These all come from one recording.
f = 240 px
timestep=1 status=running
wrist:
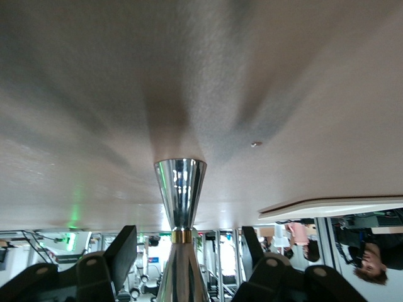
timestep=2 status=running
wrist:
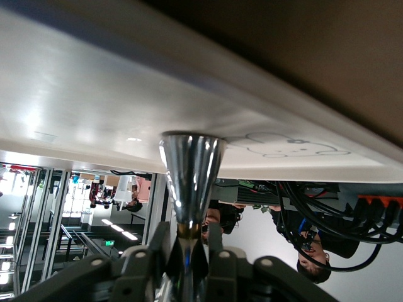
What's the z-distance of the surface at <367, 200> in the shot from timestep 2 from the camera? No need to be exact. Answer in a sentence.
The camera is 28 cm from the surface at <367, 200> in the shot from timestep 2.

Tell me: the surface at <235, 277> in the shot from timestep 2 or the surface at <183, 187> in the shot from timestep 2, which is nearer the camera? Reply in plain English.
The surface at <235, 277> in the shot from timestep 2, I think.

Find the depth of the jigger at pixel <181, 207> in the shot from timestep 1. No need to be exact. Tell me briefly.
17 cm, roughly.

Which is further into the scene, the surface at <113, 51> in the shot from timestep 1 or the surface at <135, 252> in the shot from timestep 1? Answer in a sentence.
The surface at <135, 252> in the shot from timestep 1, it's more distant.

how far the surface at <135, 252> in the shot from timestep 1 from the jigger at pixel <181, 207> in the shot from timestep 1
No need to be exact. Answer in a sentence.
It's about 4 cm.

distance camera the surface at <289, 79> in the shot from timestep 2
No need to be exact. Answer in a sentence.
It's about 7 cm away.

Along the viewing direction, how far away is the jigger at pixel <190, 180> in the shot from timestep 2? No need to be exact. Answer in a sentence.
The camera is 13 cm from the jigger at pixel <190, 180> in the shot from timestep 2.

